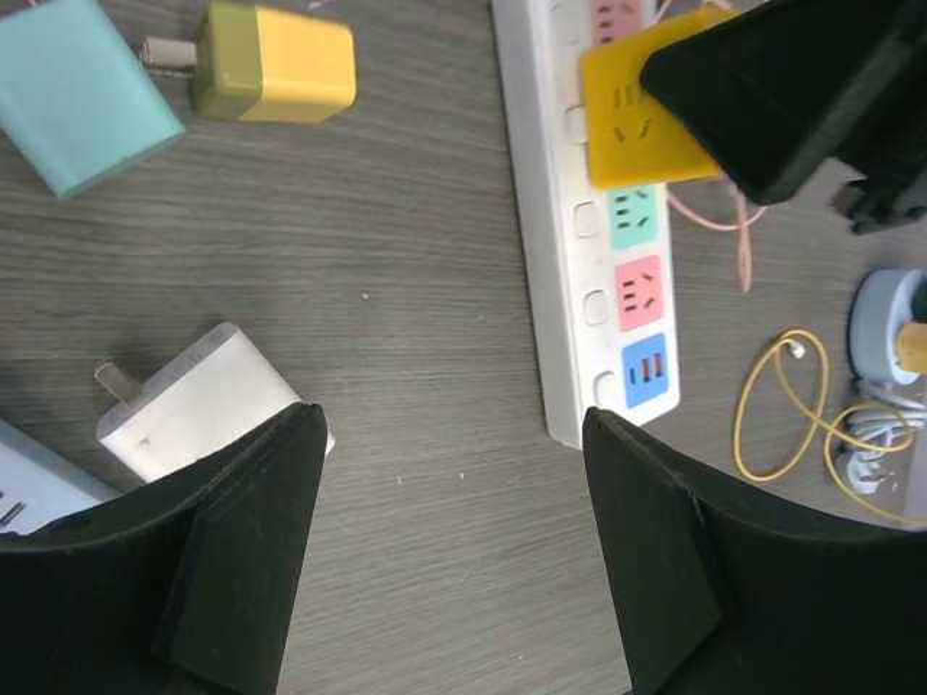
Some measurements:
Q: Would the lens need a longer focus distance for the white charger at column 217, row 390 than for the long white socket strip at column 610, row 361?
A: no
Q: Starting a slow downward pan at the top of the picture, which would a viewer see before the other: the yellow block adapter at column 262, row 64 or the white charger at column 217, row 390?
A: the yellow block adapter
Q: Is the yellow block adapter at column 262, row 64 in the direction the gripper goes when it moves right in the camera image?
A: no
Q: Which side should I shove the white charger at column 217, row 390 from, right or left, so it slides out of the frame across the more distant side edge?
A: left
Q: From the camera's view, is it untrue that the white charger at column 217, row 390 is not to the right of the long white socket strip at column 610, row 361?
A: no
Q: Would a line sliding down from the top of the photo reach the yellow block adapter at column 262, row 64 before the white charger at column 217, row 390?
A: yes
